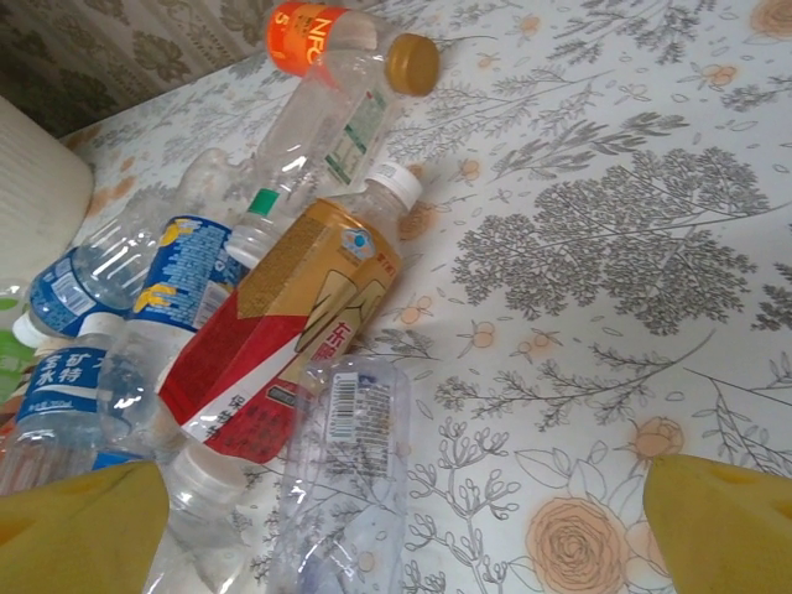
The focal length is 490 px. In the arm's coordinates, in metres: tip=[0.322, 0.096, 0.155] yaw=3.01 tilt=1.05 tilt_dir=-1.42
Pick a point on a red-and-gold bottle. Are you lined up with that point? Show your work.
Red-and-gold bottle: at (286, 333)
Going straight down, the gripper lands at: (547, 536)
Error right in the picture ≈ -0.101 m
Error up in the picture ≈ 0.092 m
Picture right, in the arm's axes = (cos(yaw), sin(yaw)) = (cos(3.01), sin(3.01)) = (-0.991, 0.131)
Picture up, in the arm's axes = (-sin(yaw), cos(yaw)) = (-0.131, -0.991)
Move = error right * picture right + error up * picture up = -0.101 * (-0.991, 0.131) + 0.092 * (-0.131, -0.991) = (0.088, -0.104) m
New position = tip + move = (0.322, 0.096) + (0.088, -0.104) = (0.410, -0.008) m
Distance to move = sqrt(0.088^2 + (-0.104)^2) = 0.136 m
Lined up (within 0.02 m)? 0.136 >= 0.02, so no
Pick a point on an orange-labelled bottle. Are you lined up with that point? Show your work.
Orange-labelled bottle: at (323, 46)
Going straight down, the gripper lands at: (547, 536)
Error right in the picture ≈ -0.097 m
Error up in the picture ≈ 0.330 m
Picture right, in the arm's axes = (cos(yaw), sin(yaw)) = (cos(3.01), sin(3.01)) = (-0.991, 0.131)
Picture up, in the arm's axes = (-sin(yaw), cos(yaw)) = (-0.131, -0.991)
Move = error right * picture right + error up * picture up = -0.097 * (-0.991, 0.131) + 0.330 * (-0.131, -0.991) = (0.053, -0.340) m
New position = tip + move = (0.322, 0.096) + (0.053, -0.340) = (0.375, -0.244) m
Distance to move = sqrt(0.053^2 + (-0.340)^2) = 0.344 m
Lined up (within 0.02 m)? 0.344 >= 0.02, so no
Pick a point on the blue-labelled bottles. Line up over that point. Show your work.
Blue-labelled bottles: at (186, 272)
Going straight down, the gripper lands at: (547, 536)
Error right in the picture ≈ -0.189 m
Error up in the picture ≈ 0.156 m
Picture right, in the arm's axes = (cos(yaw), sin(yaw)) = (cos(3.01), sin(3.01)) = (-0.991, 0.131)
Picture up, in the arm's axes = (-sin(yaw), cos(yaw)) = (-0.131, -0.991)
Move = error right * picture right + error up * picture up = -0.189 * (-0.991, 0.131) + 0.156 * (-0.131, -0.991) = (0.167, -0.179) m
New position = tip + move = (0.322, 0.096) + (0.167, -0.179) = (0.489, -0.083) m
Distance to move = sqrt(0.167^2 + (-0.179)^2) = 0.245 m
Lined up to begin with (within 0.02 m)? 0.245 >= 0.02, so no
